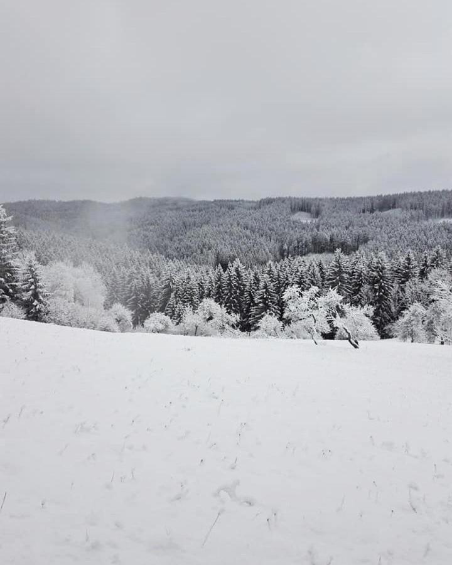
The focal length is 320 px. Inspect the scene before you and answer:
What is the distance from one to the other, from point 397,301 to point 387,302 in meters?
8.43

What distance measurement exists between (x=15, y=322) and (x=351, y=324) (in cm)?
3618

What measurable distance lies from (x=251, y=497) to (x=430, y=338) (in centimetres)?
5581

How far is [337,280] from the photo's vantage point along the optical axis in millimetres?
71688

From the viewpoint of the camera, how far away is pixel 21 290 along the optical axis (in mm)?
40625

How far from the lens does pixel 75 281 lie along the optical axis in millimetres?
61812

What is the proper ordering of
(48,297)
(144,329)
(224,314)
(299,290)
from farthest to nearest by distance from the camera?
(144,329) → (224,314) → (48,297) → (299,290)

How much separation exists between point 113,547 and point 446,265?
90.4m

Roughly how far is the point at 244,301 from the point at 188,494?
241 feet

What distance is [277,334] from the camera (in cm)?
6147

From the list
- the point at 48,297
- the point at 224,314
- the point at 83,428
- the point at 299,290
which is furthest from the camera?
the point at 224,314

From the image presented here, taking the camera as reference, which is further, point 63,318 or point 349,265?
point 349,265

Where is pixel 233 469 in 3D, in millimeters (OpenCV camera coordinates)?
(173, 4479, 7555)

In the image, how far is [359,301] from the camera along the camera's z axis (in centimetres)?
7119

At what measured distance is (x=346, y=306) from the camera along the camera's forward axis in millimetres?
36719

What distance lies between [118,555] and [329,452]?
20.0ft

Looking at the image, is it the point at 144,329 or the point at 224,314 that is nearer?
the point at 224,314

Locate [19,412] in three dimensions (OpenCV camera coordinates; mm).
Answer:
(-5571, 3519, 8539)

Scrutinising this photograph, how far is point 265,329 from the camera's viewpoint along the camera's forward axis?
62.8 meters

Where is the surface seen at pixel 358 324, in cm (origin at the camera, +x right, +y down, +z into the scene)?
(1790, 565, 4281)

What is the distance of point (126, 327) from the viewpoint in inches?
2896

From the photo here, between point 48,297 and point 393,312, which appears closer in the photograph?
point 48,297

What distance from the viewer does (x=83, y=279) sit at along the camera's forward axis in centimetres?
6488
